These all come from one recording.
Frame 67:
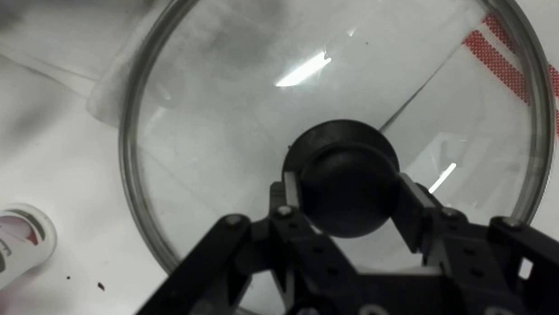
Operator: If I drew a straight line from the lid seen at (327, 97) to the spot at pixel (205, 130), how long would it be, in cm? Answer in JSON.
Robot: {"estimate_cm": 7.6}
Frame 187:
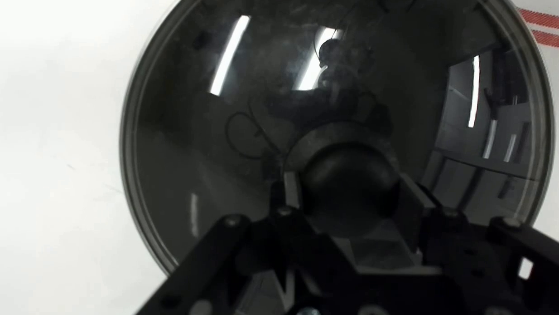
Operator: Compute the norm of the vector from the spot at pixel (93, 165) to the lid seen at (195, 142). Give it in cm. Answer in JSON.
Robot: {"estimate_cm": 16.0}
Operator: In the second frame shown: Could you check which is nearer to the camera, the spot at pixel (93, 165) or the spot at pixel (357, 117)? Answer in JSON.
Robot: {"estimate": "spot at pixel (357, 117)"}
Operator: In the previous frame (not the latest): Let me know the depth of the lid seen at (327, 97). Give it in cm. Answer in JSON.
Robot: {"estimate_cm": 19.6}
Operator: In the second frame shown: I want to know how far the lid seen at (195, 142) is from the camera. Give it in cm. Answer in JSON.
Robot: {"estimate_cm": 21.0}
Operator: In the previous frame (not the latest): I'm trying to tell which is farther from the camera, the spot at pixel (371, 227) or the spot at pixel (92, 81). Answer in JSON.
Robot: {"estimate": "spot at pixel (92, 81)"}
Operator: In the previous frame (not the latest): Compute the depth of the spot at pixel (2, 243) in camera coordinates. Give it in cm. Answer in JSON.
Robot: {"estimate_cm": 18.8}
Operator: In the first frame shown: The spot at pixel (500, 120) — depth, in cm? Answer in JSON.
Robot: {"estimate_cm": 19.8}
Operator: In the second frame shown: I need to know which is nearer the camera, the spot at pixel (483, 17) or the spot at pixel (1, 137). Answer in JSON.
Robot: {"estimate": "spot at pixel (483, 17)"}
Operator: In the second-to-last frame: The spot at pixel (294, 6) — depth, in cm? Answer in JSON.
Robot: {"estimate_cm": 18.5}
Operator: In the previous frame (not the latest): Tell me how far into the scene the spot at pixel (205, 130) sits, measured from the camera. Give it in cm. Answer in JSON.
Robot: {"estimate_cm": 20.2}
